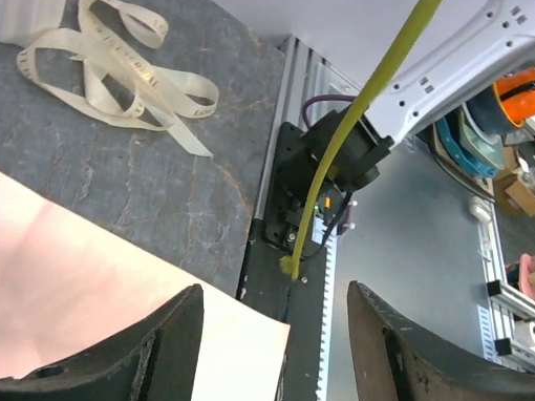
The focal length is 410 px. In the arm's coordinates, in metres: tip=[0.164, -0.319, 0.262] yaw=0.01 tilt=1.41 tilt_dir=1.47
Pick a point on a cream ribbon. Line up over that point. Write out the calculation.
Cream ribbon: at (161, 89)
Spot straight below the gripper: (108, 386)
Error right in the image ≈ -0.007 m (as if seen from straight overhead; perspective puts the point's pixel right of the landing spot)
Error up in the image ≈ 0.326 m
Image right, in the arm's axes = (cos(yaw), sin(yaw)) = (cos(0.01), sin(0.01)) = (1.000, 0.010)
Image up, in the arm's axes = (-sin(yaw), cos(yaw)) = (-0.010, 1.000)
Move = error right × image right + error up × image up = -0.007 × (1.000, 0.010) + 0.326 × (-0.010, 1.000) = (-0.010, 0.326) m
Target = tip + move = (0.164, -0.319) + (-0.010, 0.326) = (0.154, 0.007) m
Distance to move = √((-0.010)² + 0.326²) = 0.326 m
Lined up to begin with (within 0.02 m)? 0.326 ≥ 0.02, so no
